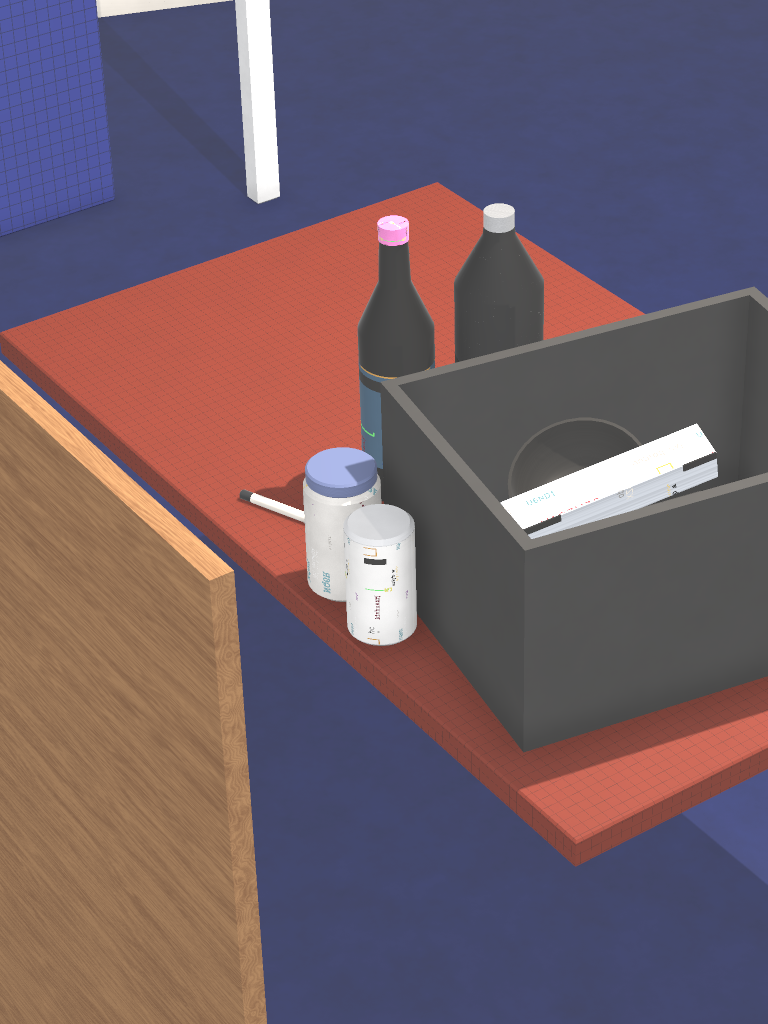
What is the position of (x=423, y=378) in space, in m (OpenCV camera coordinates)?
(0.037, -0.124, 2.374)

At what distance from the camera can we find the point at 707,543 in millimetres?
2228

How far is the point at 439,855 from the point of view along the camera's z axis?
10.041ft

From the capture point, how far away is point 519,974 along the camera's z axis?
2.89 m

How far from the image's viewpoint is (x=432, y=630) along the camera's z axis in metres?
2.41

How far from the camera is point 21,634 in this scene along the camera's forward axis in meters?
2.14

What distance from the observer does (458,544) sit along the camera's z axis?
7.505 feet

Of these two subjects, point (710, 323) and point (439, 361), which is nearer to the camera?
point (710, 323)

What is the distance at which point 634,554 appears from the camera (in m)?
2.20

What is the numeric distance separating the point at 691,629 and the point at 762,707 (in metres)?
0.11

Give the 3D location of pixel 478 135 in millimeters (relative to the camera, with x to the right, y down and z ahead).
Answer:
(172, -684, 4643)

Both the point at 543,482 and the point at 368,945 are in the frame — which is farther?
the point at 368,945

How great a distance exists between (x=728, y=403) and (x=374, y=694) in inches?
36.02

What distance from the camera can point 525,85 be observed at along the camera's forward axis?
189.43 inches

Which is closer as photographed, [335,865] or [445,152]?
[335,865]

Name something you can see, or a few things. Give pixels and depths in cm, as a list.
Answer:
- can (380,574): 234.9 cm

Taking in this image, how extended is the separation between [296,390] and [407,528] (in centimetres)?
47.3

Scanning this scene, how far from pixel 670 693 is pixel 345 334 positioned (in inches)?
29.09
